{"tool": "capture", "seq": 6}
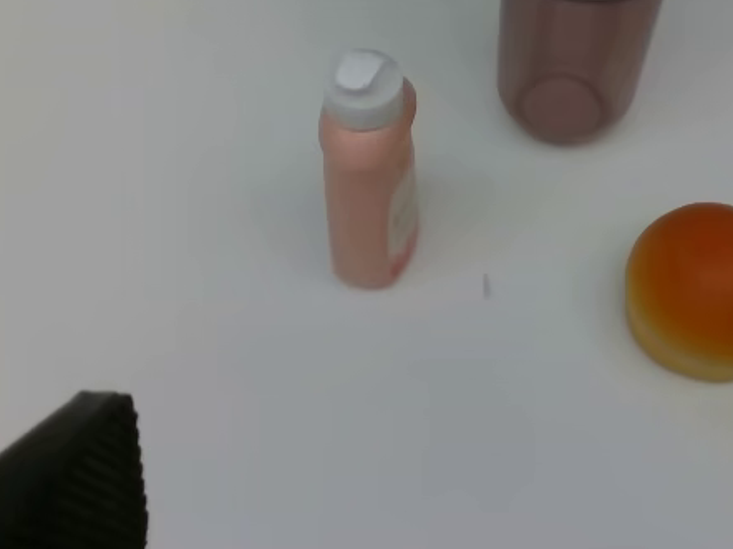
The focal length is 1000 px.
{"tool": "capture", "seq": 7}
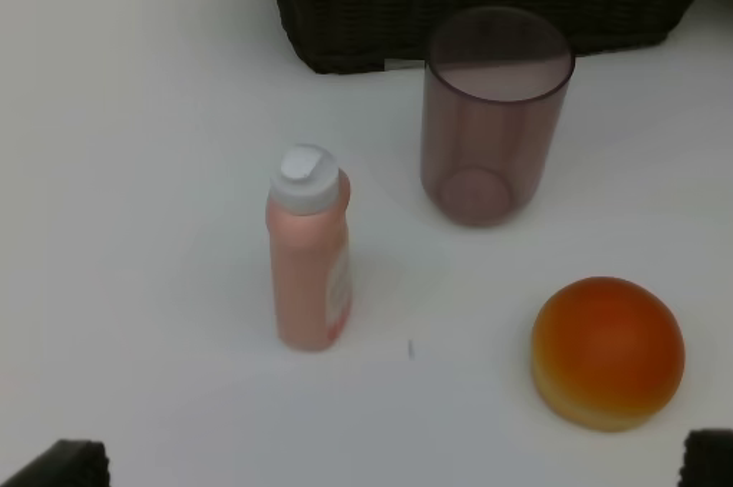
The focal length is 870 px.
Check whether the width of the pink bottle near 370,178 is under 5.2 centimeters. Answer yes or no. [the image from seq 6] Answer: Yes
